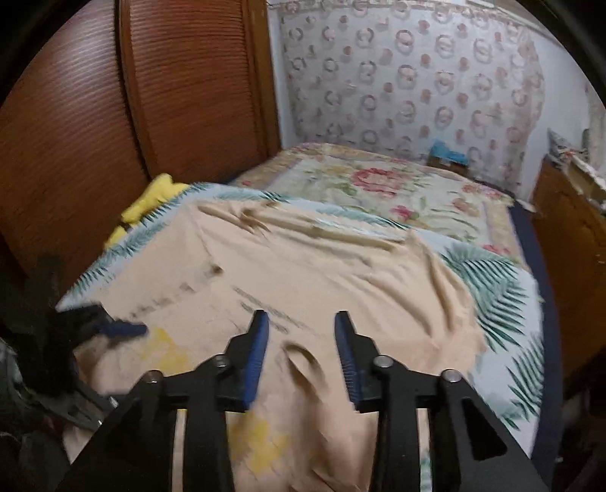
closest between the bed seen at (378, 189) and the spot at pixel (248, 286) = spot at pixel (248, 286)
the spot at pixel (392, 127) range from camera (cm) = 159.2
the spot at pixel (434, 141) range from camera (cm) = 147.8
farther from lens, the spot at pixel (296, 411) or the wooden door seen at (151, 95) = wooden door seen at (151, 95)
Euclidean distance the bed seen at (378, 189) to the wooden door seen at (151, 95) (cm) = 101.4
the spot at pixel (223, 236) distance from lens (cm) = 29.4
the spot at pixel (488, 225) range from camera (cm) = 71.5
